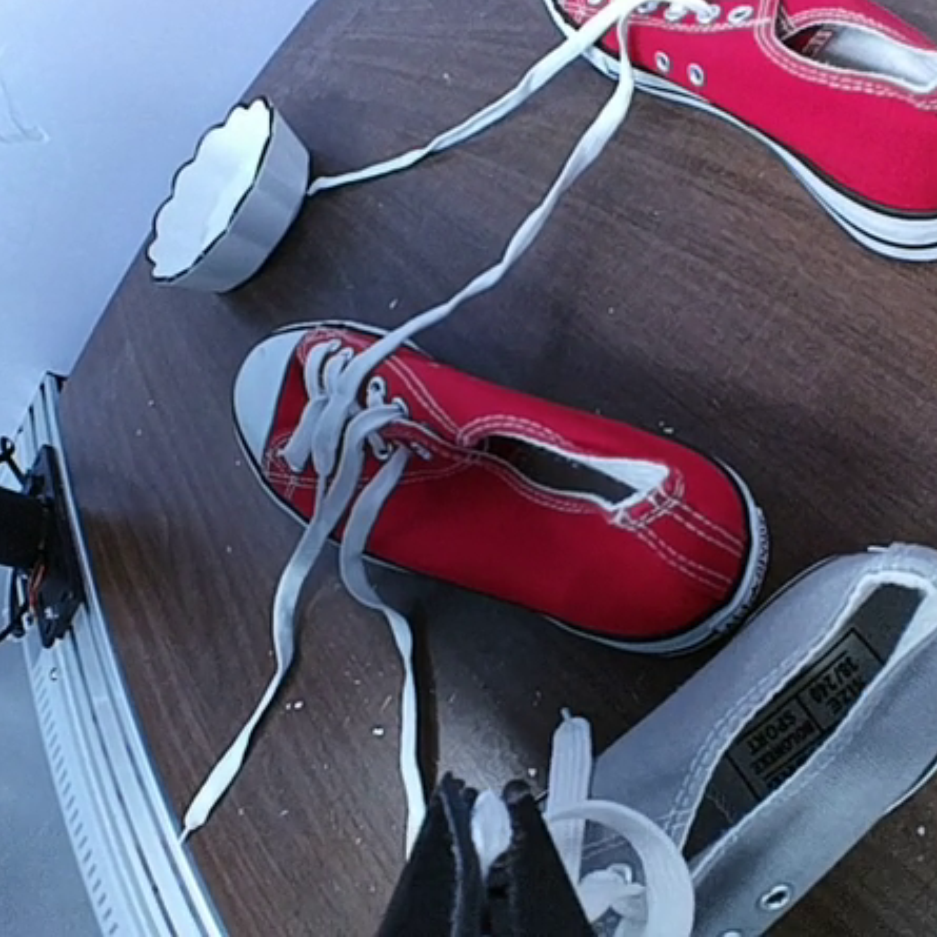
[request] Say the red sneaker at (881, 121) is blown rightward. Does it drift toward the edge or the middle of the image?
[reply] the edge
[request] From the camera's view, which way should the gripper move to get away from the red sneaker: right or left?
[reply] left
